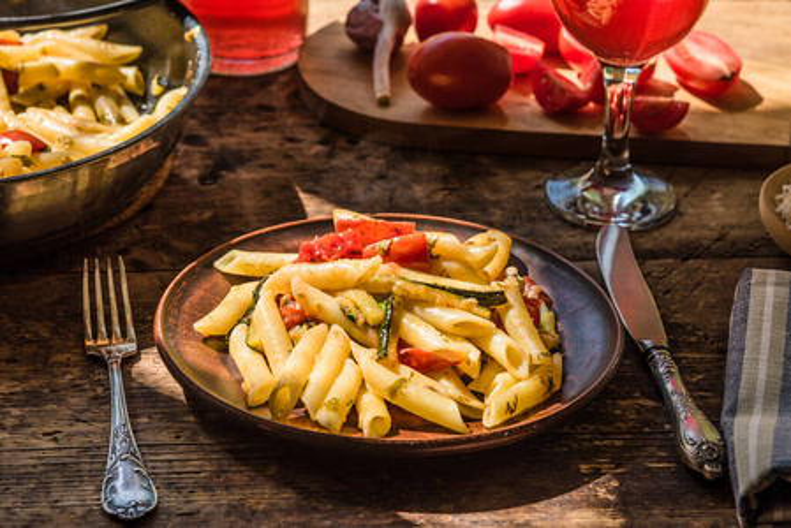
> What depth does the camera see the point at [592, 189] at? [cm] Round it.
84
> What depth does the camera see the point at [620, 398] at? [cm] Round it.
66
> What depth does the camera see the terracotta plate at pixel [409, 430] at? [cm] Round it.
62
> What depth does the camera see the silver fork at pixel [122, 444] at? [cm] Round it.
61
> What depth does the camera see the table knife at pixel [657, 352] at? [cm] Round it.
67
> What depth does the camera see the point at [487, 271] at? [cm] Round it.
70
